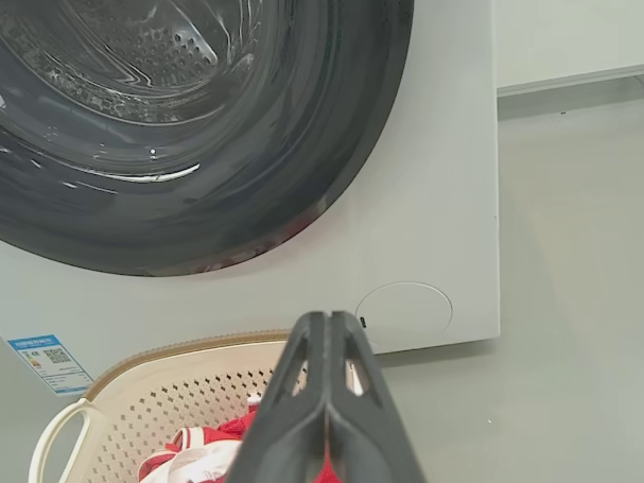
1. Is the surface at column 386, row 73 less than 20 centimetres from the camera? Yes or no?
no
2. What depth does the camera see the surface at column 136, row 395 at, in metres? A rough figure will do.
Its depth is about 0.56 metres.
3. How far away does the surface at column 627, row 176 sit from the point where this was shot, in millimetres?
That's 867 millimetres.
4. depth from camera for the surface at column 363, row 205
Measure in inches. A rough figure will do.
Depth: 20 inches.
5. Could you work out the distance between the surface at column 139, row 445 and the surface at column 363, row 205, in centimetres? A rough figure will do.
Roughly 36 centimetres.
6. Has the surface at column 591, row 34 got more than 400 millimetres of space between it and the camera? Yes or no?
yes
